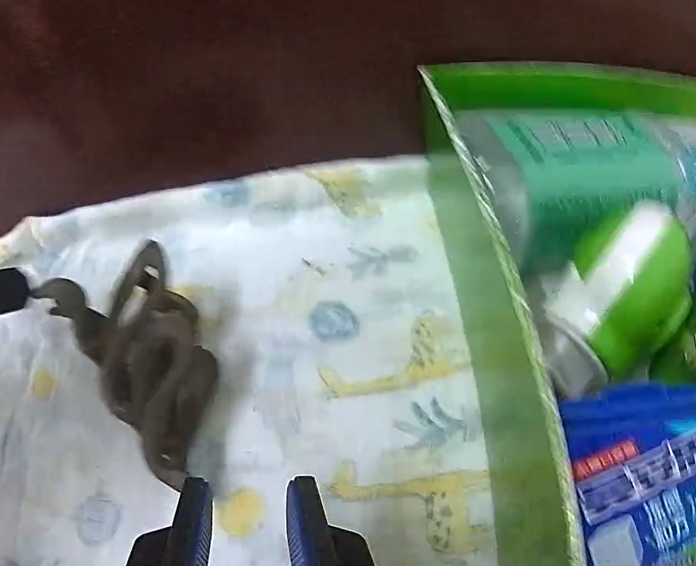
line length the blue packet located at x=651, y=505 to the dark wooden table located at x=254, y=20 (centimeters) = 19.8
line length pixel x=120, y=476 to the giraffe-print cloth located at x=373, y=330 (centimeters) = 11.1
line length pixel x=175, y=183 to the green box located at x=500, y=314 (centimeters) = 16.5
